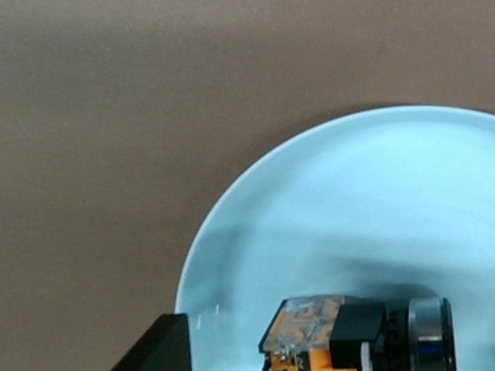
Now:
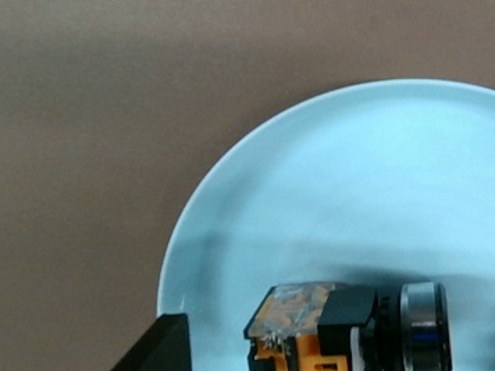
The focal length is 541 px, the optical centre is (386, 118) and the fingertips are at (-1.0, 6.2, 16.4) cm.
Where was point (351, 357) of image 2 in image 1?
out of view
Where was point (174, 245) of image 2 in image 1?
[192, 258]
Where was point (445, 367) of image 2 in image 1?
out of view
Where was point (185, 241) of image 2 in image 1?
[203, 255]
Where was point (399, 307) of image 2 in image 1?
[407, 322]
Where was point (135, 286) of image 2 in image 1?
[155, 288]
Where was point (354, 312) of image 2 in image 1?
[364, 328]
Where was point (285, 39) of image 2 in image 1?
[297, 63]
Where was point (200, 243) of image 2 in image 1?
[217, 258]
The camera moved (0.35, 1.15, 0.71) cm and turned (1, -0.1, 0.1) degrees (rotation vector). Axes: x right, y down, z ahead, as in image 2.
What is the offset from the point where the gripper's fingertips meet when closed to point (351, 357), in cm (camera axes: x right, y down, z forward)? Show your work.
Match in image 1: out of view, so can't triangulate
Estimated depth ≈ 17.2 cm
Right of the camera = (x - centre x) · depth / focal length = (351 - 386) · 17.2 / 541 = -1.1 cm
Down from the camera = (y - centre y) · depth / focal length = (357 - 118) · 17.2 / 541 = 7.6 cm
From the fingertips = (right, down, depth) - fingertips = (-1.1, 7.6, 17.2) - (-1.0, 6.2, 16.4) = (-0.1, 1.4, 0.8) cm
Between the fingers? maybe
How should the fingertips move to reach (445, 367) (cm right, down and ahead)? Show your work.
Match in image 1: out of view, so can't triangulate
Estimated depth ≈ 17.5 cm
Right of the camera = (x - centre x) · depth / focal length = (445 - 386) · 17.5 / 541 = 1.9 cm
Down from the camera = (y - centre y) · depth / focal length = (367 - 118) · 17.5 / 541 = 8.1 cm
From the fingertips = (right, down, depth) - fingertips = (1.9, 8.1, 17.5) - (-1.0, 6.2, 16.4) = (2.9, 1.9, 1.1) cm
Between the fingers? no
